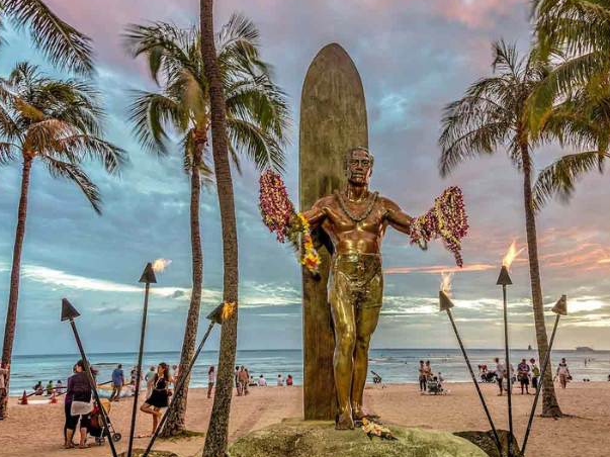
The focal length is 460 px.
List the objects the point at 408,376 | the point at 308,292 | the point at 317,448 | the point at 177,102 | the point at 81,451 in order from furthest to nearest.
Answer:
the point at 408,376, the point at 177,102, the point at 81,451, the point at 308,292, the point at 317,448

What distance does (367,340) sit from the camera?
4.36 metres

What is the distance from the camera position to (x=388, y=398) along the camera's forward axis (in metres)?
20.8

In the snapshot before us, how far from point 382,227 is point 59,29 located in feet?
33.4

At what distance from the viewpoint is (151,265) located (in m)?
5.89

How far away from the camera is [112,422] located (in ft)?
47.4

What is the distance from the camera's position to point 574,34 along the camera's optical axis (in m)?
10.1

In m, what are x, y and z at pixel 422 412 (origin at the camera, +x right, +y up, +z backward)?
(4.28, -6.67, -15.95)

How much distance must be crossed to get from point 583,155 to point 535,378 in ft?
44.8

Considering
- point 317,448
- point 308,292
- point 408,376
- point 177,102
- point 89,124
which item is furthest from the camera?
point 408,376

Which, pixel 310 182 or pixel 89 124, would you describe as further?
pixel 89 124

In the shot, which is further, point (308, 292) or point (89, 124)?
point (89, 124)

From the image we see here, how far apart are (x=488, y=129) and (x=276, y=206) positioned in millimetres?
13132

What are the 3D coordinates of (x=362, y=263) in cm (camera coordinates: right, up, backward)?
(57, -34, -440)

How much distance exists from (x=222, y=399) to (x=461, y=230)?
20.0 ft

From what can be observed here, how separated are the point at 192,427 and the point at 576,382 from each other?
2888cm

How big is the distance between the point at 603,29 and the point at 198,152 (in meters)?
10.6

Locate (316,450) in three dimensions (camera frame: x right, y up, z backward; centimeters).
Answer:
(10, -192, -388)

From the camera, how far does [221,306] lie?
18.6 ft

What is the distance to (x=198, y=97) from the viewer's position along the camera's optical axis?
12141 mm

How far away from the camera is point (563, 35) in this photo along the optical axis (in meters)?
10.2

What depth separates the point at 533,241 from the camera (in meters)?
13.6

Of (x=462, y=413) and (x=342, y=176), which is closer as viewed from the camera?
(x=342, y=176)
